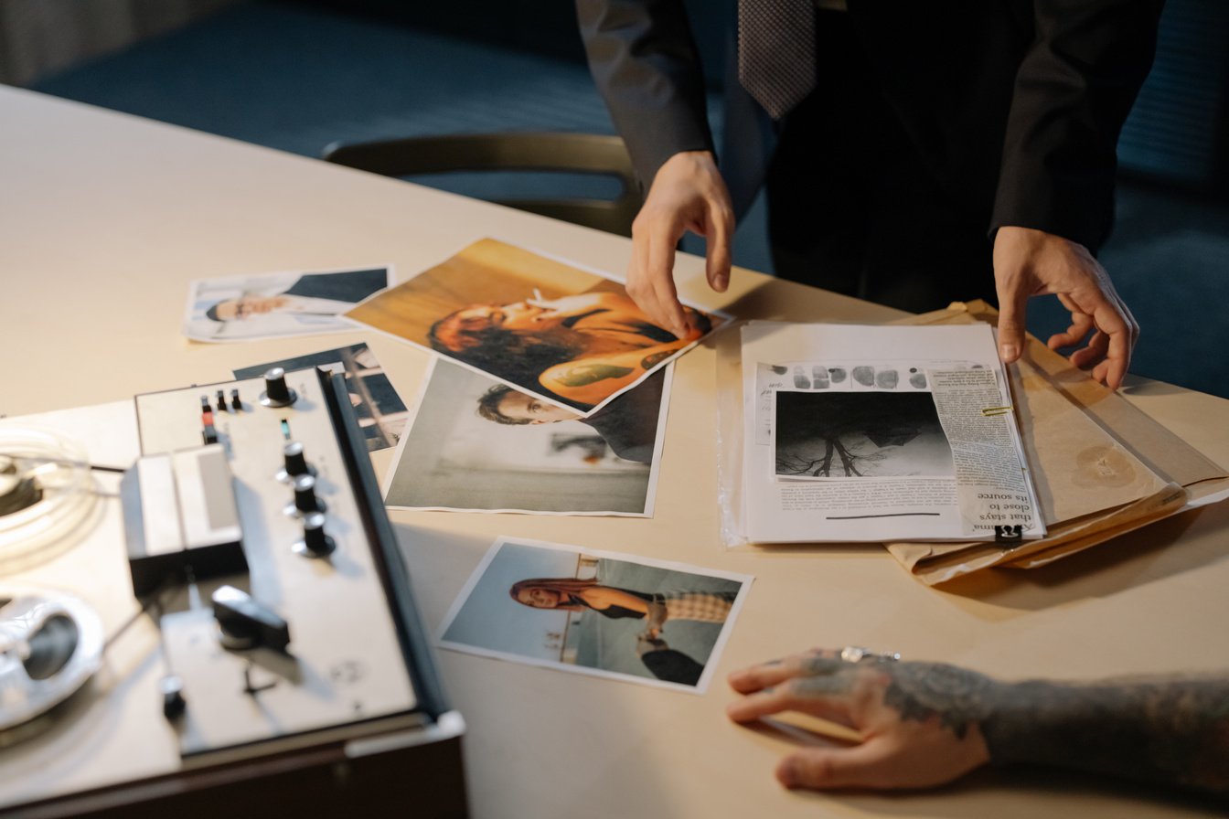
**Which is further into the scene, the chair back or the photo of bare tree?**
the chair back

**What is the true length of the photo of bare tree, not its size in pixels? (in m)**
approximately 0.13 m

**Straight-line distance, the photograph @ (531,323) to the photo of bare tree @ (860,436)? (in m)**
approximately 0.31 m

